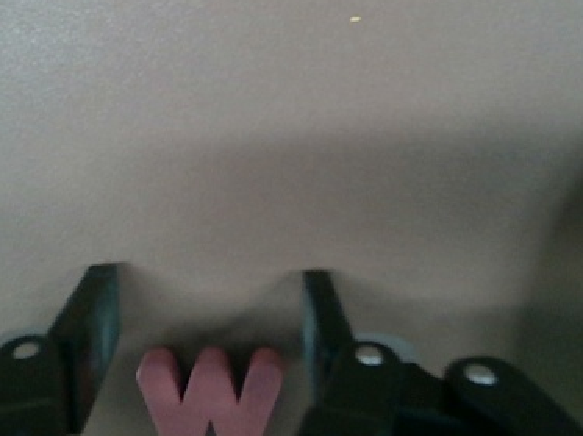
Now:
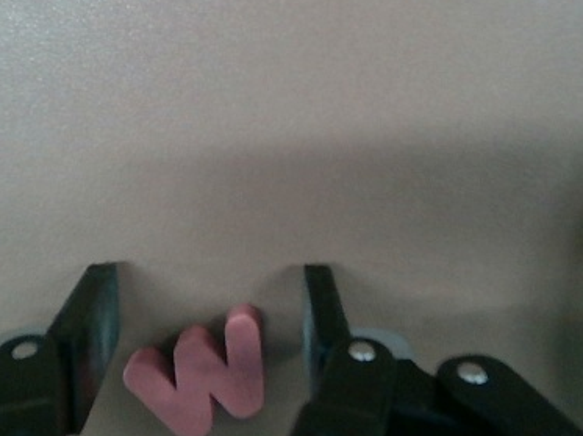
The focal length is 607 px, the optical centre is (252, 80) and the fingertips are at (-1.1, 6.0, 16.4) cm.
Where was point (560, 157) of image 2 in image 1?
[540, 158]
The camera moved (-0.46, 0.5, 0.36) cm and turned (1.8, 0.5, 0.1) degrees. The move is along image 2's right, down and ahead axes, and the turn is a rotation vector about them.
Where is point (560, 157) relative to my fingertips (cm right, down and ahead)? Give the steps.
In image 1: (540, 158)
Lens distortion: small
Corrected for the turn = (540, 158) rotated by (-1.8, -0.5, -0.1) degrees = (535, 177)
Parallax in x = 535 - 560 = -25 px
Pixels from centre = 535 - 252 = 283 px
Depth = (focal length * move right - pixels from centre * move ahead) / parallax = (607 * (-0.46) - 283 * 0.36) / (-25) = (-279.22 - 101.88) / (-25) = -381.1 / (-25) = 15.2 cm
Right of the camera = (x - centre x) * depth / focal length = (560 - 252) * 15.2 / 607 = 7.7 cm
Down from the camera = (y - centre y) * depth / focal length = (157 - 80) * 15.2 / 607 = 1.9 cm
Offset = (right, down, depth) - fingertips = (7.7, 1.9, 15.2) - (-1.1, 6.0, 16.4) = (8.8, -4.1, -1.2) cm
Between the fingers? no
